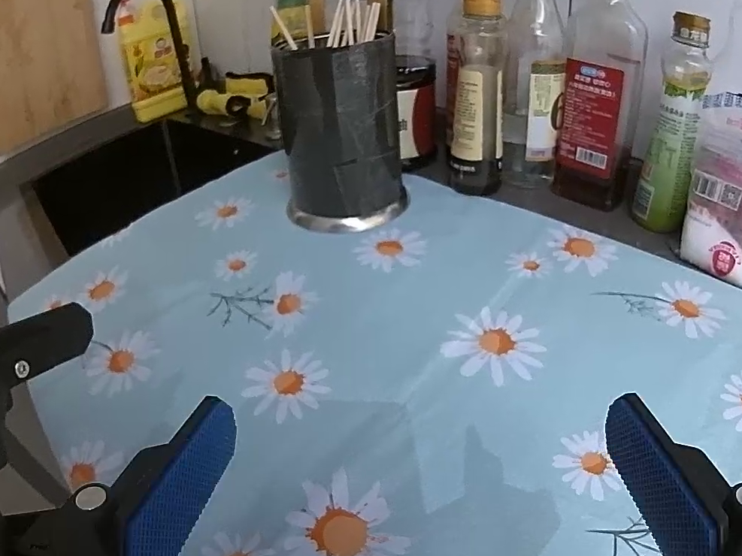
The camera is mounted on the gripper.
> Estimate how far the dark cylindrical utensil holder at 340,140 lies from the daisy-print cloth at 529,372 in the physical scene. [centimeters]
roughly 23.1 cm
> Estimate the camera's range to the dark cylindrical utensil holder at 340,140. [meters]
roughly 0.363 m
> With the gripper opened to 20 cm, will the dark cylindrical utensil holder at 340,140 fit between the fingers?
yes
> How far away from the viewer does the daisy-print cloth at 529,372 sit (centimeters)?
roughly 27.3 cm
